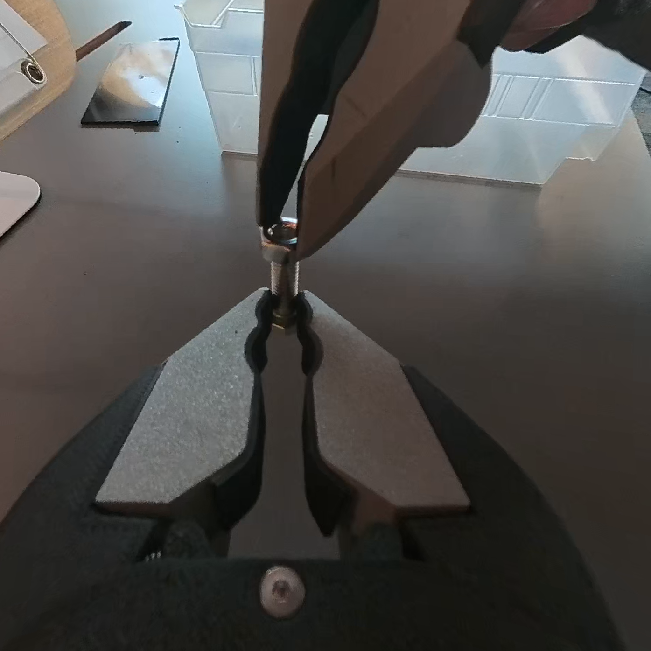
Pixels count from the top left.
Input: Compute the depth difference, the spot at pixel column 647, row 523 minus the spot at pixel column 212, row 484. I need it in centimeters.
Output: ~11 centimetres
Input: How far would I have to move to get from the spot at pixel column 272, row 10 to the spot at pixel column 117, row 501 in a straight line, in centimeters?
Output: ~13 centimetres
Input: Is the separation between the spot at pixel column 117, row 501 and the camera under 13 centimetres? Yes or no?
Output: Yes
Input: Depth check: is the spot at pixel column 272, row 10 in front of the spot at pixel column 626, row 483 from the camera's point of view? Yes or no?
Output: Yes
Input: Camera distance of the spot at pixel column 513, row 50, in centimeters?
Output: ~15 centimetres
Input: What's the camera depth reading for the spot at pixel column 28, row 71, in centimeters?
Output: ~20 centimetres
